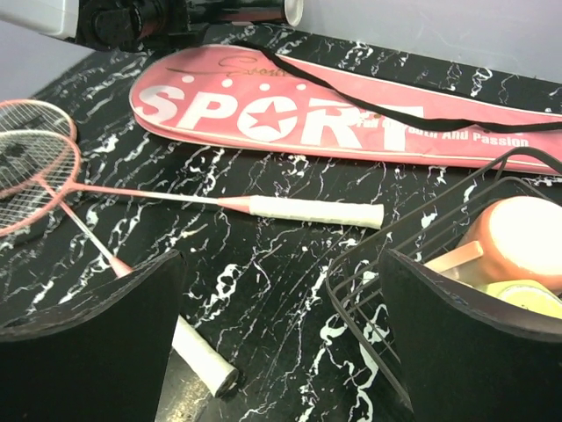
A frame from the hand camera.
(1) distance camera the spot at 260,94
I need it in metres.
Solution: 0.564 m.
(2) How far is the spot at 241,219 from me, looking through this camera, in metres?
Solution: That's 0.441 m.
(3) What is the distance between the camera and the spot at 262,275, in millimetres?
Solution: Maybe 395 mm.
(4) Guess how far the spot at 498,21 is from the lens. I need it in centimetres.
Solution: About 52.4 cm.
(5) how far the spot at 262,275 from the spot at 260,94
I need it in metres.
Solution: About 0.317 m, straight-line.
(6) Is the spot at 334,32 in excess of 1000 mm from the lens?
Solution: No.
